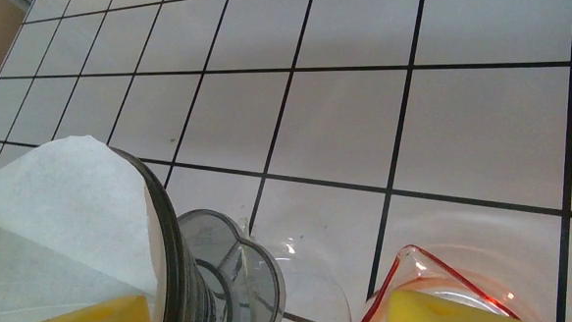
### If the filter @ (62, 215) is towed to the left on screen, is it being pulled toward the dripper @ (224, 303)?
No.

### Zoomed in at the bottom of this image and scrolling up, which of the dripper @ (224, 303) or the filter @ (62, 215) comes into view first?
The dripper.

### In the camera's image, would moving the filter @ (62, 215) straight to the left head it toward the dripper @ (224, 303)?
No.

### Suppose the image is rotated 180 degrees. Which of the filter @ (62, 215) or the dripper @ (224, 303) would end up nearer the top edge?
The dripper.

